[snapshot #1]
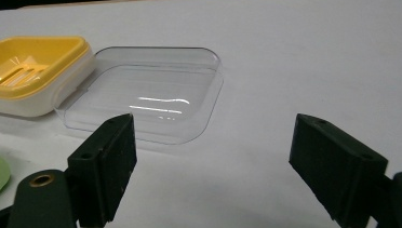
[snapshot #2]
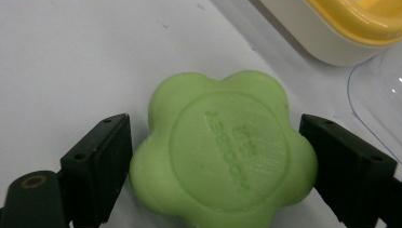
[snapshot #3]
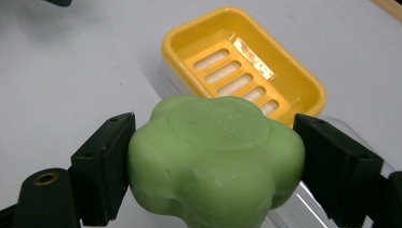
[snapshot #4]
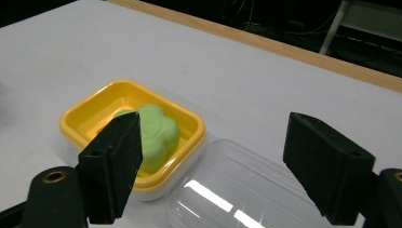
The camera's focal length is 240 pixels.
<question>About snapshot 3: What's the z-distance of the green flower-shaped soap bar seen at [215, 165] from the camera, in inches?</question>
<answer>2.6 inches</answer>
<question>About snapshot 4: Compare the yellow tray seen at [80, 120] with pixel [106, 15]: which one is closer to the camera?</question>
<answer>The yellow tray seen at [80, 120]</answer>
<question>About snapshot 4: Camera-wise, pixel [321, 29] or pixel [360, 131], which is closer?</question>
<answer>Pixel [360, 131]</answer>
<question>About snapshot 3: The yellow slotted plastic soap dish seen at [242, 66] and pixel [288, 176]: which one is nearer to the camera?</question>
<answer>Pixel [288, 176]</answer>
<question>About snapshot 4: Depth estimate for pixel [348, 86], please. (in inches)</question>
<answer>12.7 inches</answer>
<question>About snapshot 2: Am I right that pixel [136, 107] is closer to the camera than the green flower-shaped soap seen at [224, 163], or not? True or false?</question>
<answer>False</answer>
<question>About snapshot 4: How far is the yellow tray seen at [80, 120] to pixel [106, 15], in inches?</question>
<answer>12.6 inches</answer>
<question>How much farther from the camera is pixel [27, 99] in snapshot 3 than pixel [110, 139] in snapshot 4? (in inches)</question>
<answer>4.6 inches</answer>
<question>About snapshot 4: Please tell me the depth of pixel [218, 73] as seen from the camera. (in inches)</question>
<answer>13.4 inches</answer>
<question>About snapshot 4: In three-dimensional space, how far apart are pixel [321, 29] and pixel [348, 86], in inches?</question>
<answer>60.3 inches</answer>
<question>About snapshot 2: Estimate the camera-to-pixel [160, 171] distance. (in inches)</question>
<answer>2.8 inches</answer>
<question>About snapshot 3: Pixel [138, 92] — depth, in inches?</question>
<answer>8.3 inches</answer>
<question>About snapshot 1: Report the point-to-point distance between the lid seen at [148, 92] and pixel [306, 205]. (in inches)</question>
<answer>5.9 inches</answer>
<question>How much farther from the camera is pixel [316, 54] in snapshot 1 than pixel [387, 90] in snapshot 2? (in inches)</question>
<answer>3.7 inches</answer>
